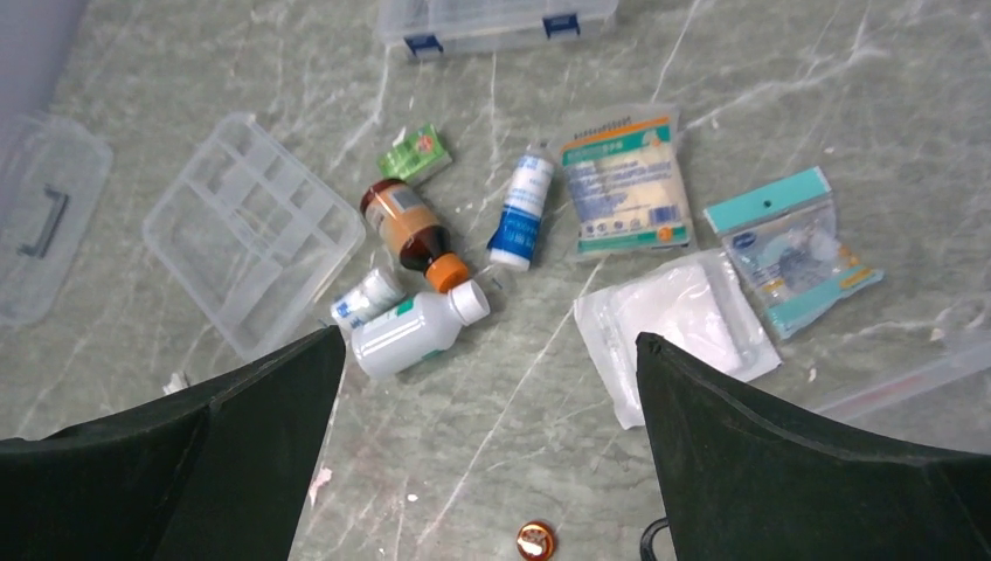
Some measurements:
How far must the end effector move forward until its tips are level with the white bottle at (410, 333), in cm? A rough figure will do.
12 centimeters from the fingertips.

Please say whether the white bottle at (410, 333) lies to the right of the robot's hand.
No.

